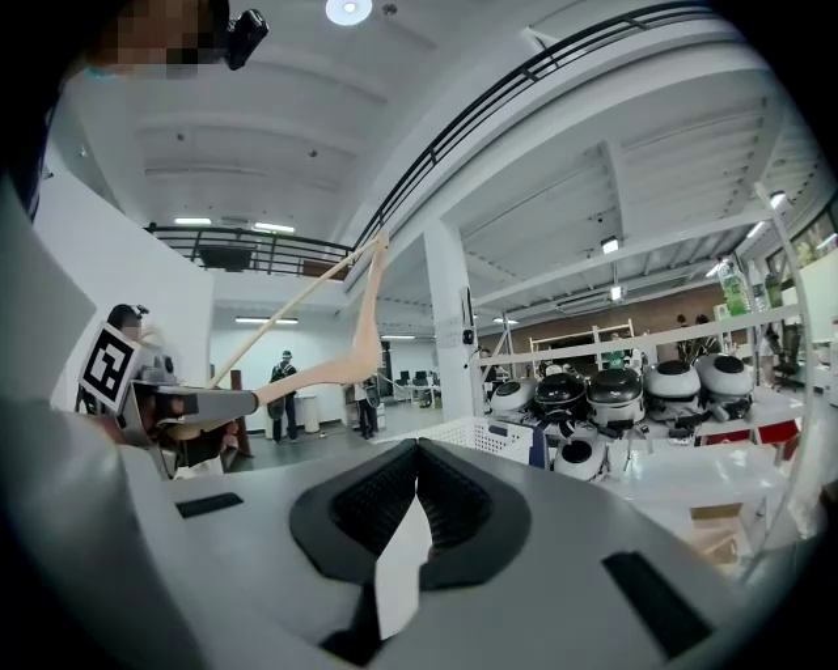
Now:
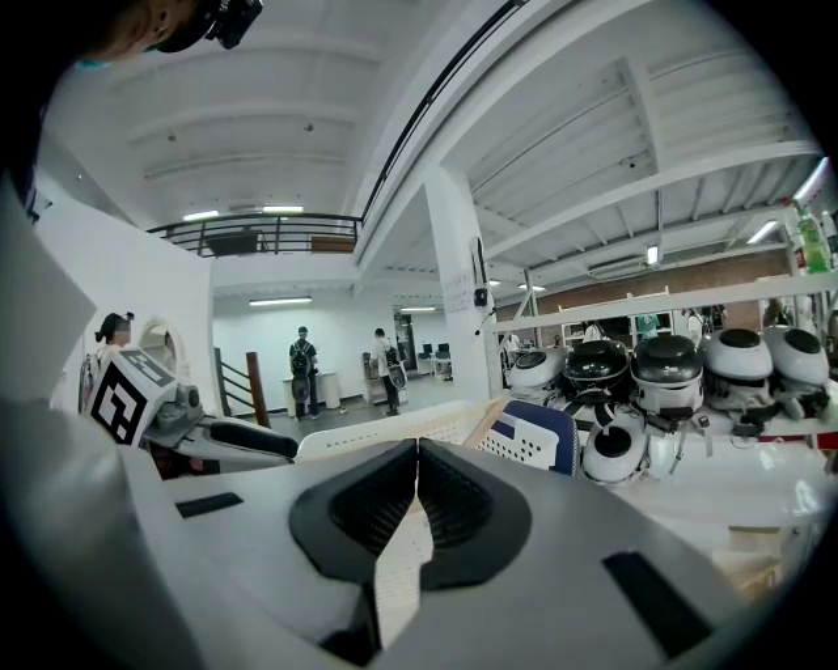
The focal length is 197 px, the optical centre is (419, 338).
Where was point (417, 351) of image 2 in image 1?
[394, 377]
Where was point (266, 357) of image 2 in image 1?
[249, 377]
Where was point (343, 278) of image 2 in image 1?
[333, 304]
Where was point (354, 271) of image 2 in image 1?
[343, 298]
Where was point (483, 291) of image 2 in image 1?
[470, 332]
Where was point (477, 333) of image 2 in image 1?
[465, 366]
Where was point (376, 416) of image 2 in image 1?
[354, 442]
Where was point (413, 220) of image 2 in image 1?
[405, 259]
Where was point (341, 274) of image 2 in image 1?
[331, 300]
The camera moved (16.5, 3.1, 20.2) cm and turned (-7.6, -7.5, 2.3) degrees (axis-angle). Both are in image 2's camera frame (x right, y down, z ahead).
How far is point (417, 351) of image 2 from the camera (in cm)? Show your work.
Same point in image 1: (394, 377)
Lens distortion: small
Corrected for the turn = (394, 377) rotated by (7.6, 7.5, -2.3) degrees = (421, 351)
Disparity in x = 421 - 417 = 4 px, too small to triangulate
Depth by eye: about 528.2 cm
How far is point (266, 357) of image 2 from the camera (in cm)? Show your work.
Same point in image 1: (249, 377)
Lens distortion: too large to triangulate
Depth by eye: about 344.4 cm
